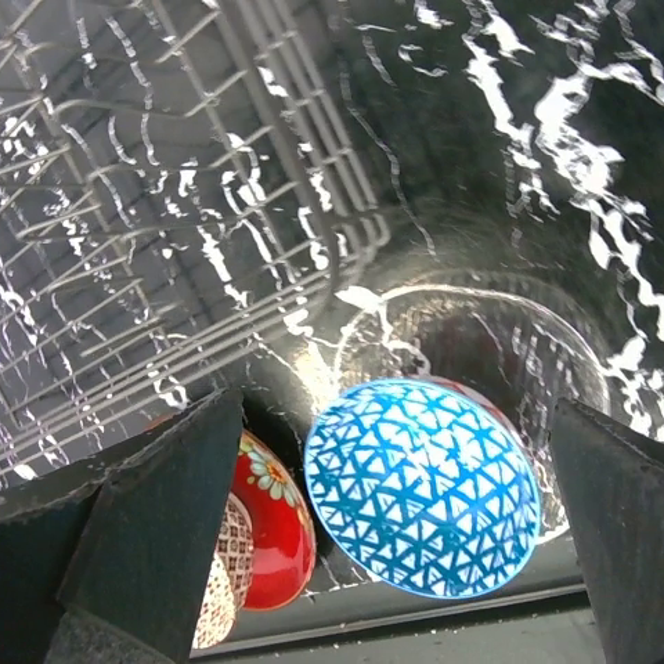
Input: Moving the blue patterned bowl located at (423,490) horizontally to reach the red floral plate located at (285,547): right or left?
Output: left
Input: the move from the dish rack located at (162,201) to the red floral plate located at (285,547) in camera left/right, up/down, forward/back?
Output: right by 7.4 centimeters; down by 22.4 centimeters; forward by 1.8 centimeters
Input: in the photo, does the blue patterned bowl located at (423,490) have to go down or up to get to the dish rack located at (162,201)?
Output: up
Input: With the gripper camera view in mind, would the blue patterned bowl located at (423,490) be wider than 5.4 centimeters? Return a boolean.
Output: true
